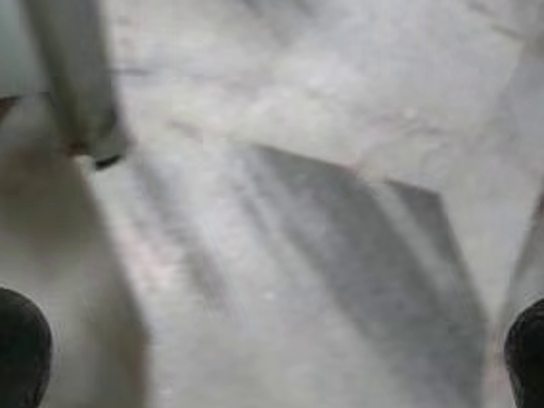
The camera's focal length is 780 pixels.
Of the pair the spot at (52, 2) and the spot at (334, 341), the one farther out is the spot at (334, 341).
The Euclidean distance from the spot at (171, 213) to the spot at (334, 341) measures 206 millimeters.
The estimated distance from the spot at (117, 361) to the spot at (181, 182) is 195 millimeters.
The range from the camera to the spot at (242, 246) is 780 millimeters.
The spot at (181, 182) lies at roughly 801 millimeters from the camera.
